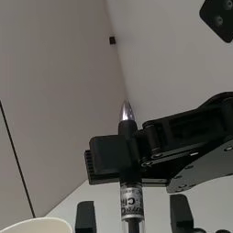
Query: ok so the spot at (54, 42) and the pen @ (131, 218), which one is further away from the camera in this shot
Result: spot at (54, 42)
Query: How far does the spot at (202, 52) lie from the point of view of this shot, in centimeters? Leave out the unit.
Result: 80
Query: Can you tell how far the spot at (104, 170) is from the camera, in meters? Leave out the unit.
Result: 0.16
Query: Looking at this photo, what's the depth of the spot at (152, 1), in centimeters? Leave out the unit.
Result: 81
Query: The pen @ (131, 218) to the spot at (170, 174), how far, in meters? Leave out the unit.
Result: 0.06
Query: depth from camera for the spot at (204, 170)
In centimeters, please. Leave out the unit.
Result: 22
